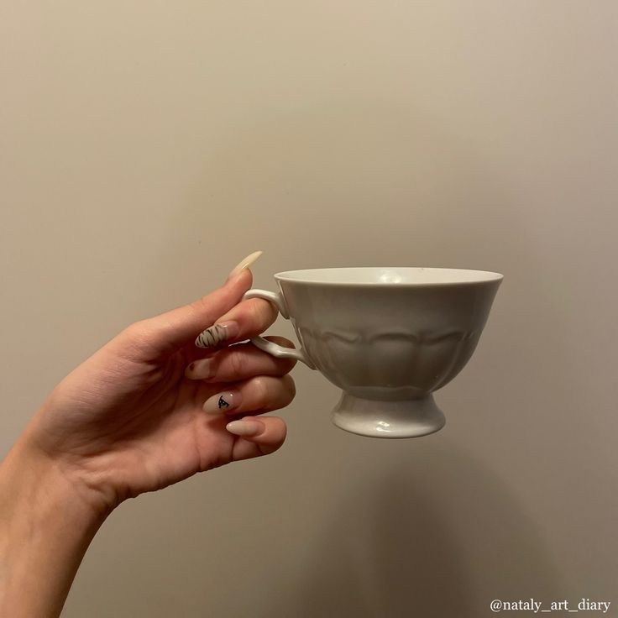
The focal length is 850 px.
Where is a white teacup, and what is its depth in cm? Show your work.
Location: (383, 338)
Edge pixels: (252, 338), (476, 343)
Size in the image = √((476 − 252)² + (343 − 338)²) = 224 px
Real size ≈ 9.7 cm
Distance from the camera = focal length × real size ÷ size in the image = 850 × 9.7 ÷ 224 = 36.8 cm
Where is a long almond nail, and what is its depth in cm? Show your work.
Location: (217, 334)
Edge pixels: (196, 343), (238, 326)
Size in the image = √((238 − 196)² + (343 − 326)²) = 45 px
Real size ≈ 2.1 cm
Distance from the camera = focal length × real size ÷ size in the image = 850 × 2.1 ÷ 45 = 39.7 cm
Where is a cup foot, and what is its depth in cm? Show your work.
Location: (388, 416)
Edge pixels: (332, 415), (445, 419)
Size in the image = √((445 − 332)² + (419 − 415)²) = 113 px
Real size ≈ 5.2 cm
Distance from the camera = focal length × real size ÷ size in the image = 850 × 5.2 ÷ 113 = 39.1 cm
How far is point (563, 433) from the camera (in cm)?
52.0
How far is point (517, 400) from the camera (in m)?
0.515
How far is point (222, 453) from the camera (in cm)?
45.7
